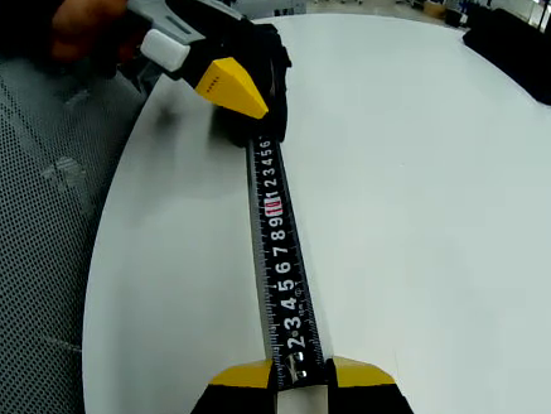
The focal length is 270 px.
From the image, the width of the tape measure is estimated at 2.5cm.
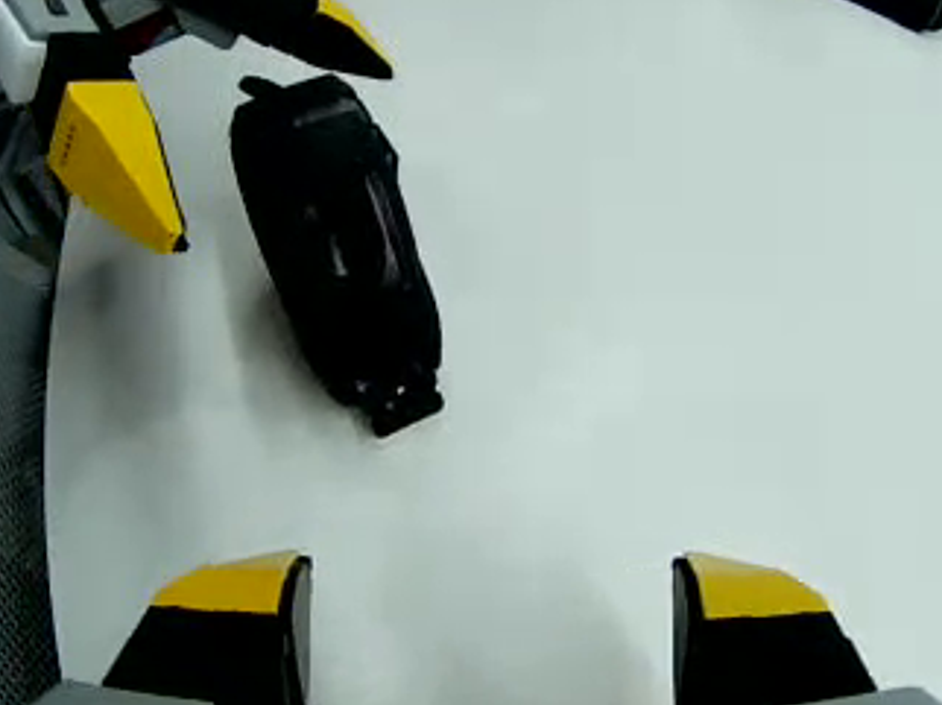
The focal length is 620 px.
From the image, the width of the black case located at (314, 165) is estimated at 4.3cm.
